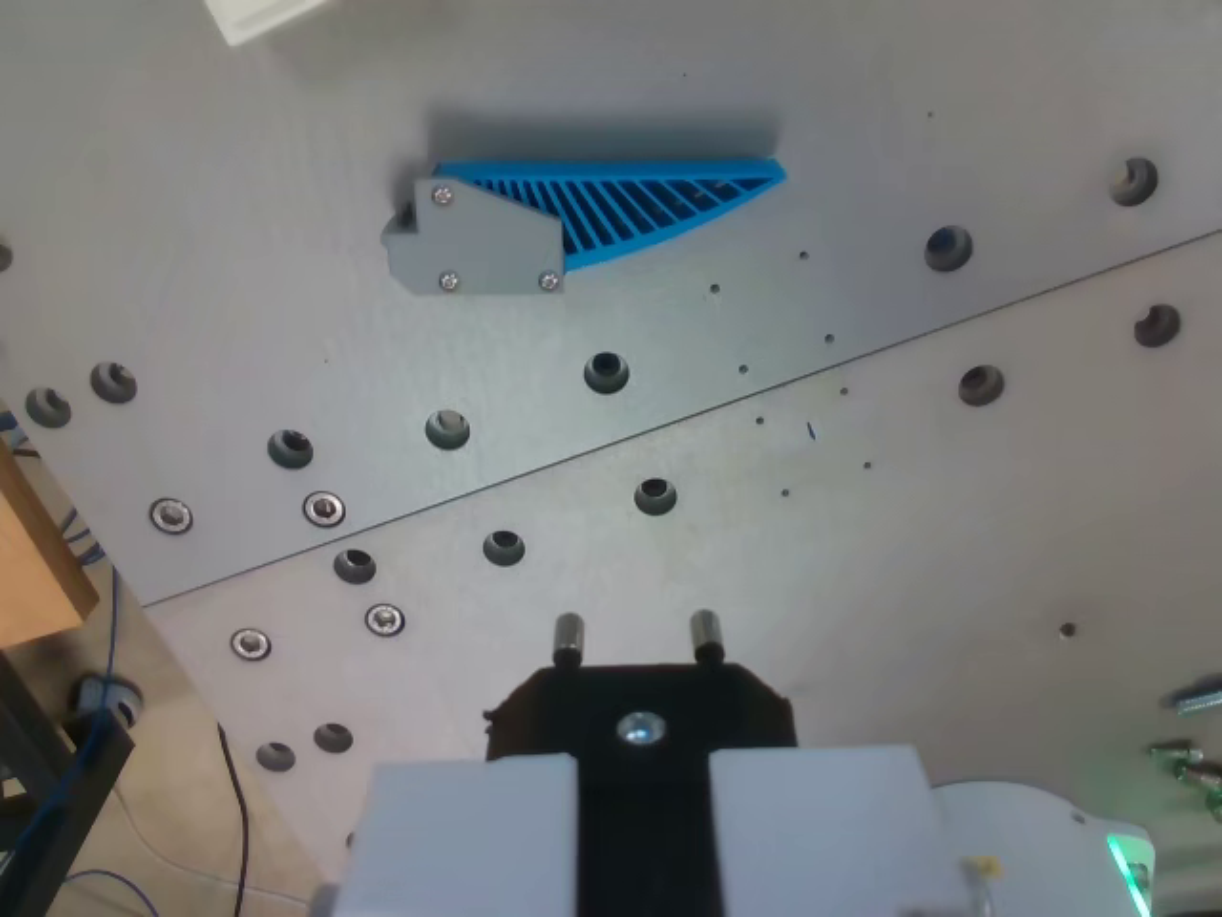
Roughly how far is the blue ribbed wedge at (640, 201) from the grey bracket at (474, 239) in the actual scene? 0.061 m
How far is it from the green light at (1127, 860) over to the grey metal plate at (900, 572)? 0.213 m
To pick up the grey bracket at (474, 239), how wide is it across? 0.038 m
